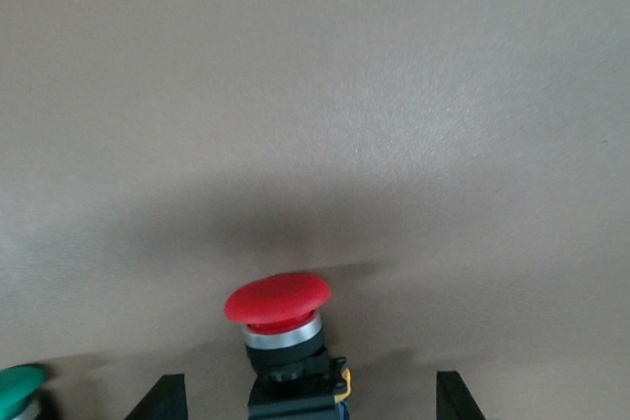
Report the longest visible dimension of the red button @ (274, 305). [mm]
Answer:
40 mm
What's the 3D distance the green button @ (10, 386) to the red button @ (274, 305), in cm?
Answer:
11.7 cm
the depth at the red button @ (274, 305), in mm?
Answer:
158 mm
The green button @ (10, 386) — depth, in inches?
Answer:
6.8 in
